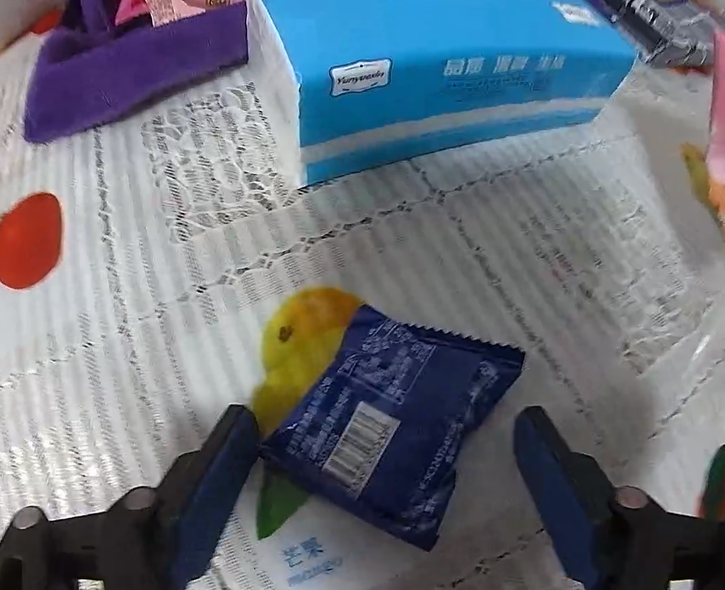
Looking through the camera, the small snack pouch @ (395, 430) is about 10.5 cm away.
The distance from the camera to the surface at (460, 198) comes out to 16.1 cm.
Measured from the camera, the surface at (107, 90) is 15.3 cm away.
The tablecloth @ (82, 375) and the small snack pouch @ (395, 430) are 10.6 cm apart.
